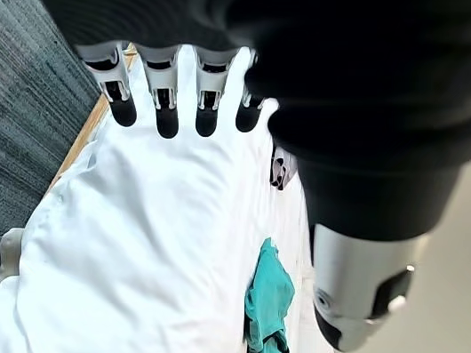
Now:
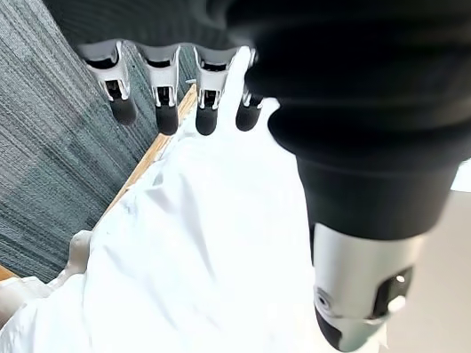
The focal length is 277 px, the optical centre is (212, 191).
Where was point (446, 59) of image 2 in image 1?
on the gripper
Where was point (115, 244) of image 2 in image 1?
[50, 237]
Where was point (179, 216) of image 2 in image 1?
[118, 196]
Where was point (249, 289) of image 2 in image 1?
[200, 260]
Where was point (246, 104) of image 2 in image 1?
on the gripper
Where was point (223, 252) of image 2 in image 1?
[170, 226]
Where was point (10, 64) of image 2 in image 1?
out of view
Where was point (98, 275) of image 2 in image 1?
[32, 272]
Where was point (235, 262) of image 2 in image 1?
[183, 235]
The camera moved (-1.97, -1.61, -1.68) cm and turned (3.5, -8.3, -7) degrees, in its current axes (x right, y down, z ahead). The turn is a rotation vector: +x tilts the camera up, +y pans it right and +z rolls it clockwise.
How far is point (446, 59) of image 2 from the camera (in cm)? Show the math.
Same point in image 1: it moves with the camera, so can't triangulate
Estimated depth ≈ 4.5 cm
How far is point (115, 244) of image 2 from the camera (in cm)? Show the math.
Same point in image 1: (50, 237)
Lens distortion: small
Corrected for the turn = (50, 237) rotated by (-3.5, 8.3, 7) degrees = (94, 234)
Parallax in x = 94 − 115 = -21 px
Pixels from centre = 94 − 212 = -118 px
Depth = (focal length × move right − pixels from centre × move ahead) ÷ parallax = (277 × (-1.97) − (-118) × (-1.68)) ÷ (-21) = (-545.69 − 198.24) ÷ (-21) = -743.93 ÷ (-21) = 35.4 cm
